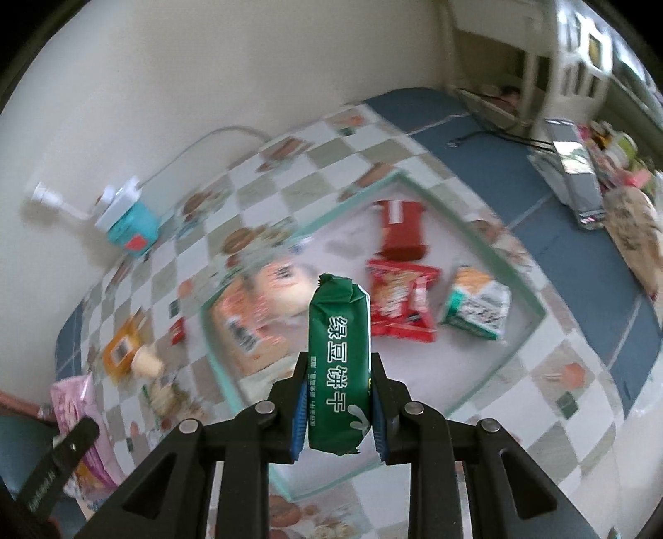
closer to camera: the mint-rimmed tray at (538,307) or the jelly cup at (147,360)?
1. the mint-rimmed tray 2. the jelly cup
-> 1.
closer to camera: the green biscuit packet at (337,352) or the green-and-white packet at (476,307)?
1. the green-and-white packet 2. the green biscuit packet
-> 2.
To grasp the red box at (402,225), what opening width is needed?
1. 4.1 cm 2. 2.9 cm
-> 1.
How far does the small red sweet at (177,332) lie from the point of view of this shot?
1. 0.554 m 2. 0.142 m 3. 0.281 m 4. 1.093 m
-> 3.
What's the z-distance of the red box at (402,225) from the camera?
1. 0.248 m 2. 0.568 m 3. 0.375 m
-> 1.
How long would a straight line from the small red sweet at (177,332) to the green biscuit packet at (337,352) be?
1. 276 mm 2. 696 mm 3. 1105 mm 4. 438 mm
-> 1.
